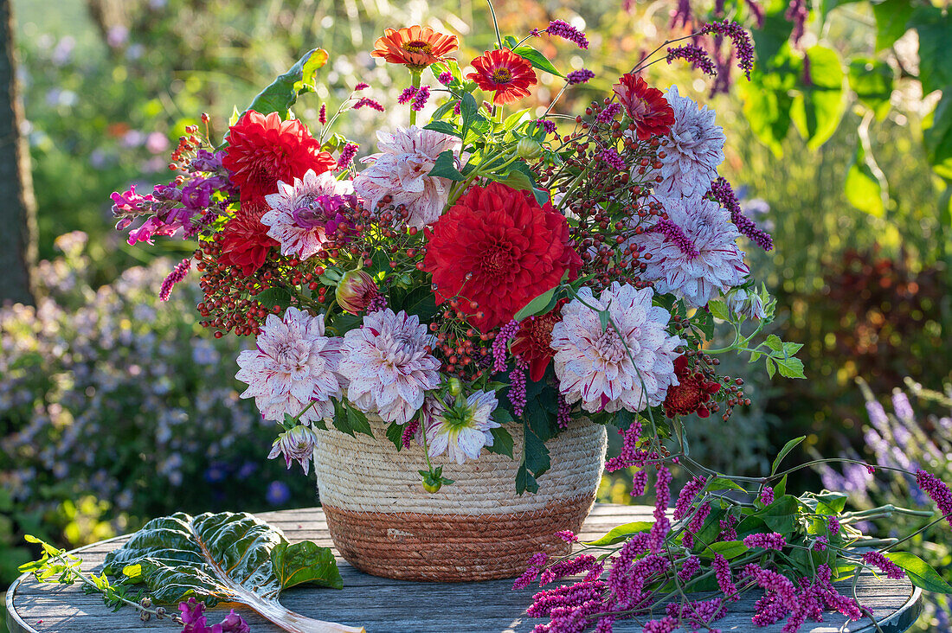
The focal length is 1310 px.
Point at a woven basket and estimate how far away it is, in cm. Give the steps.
Location: (457, 510)
Opposite edges: (325, 510), (594, 499)
Span in the image = √((594 - 325)² + (510 - 499)²) = 269 px
True span ≈ 24.4 cm
Distance from the camera = focal length × true span / span in the image = 1310 × 24.4 / 269 = 118.8 cm
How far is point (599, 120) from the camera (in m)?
1.129
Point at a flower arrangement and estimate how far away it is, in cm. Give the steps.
Location: (470, 253)
Opposite edges: (118, 225), (770, 244)
Span in the image = √((770 - 118)² + (244 - 225)²) = 652 px
True span ≈ 55.5 cm
Distance from the camera = focal length × true span / span in the image = 1310 × 55.5 / 652 = 111.5 cm
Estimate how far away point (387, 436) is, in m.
1.160
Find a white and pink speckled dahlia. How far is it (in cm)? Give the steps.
Location: (614, 351)
Opposite edges: (588, 287), (640, 410)
Span in the image = √((640 - 588)² + (410 - 287)²) = 134 px
True span ≈ 10.8 cm
Distance from the camera = focal length × true span / span in the image = 1310 × 10.8 / 134 = 105.6 cm
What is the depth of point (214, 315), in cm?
117.1
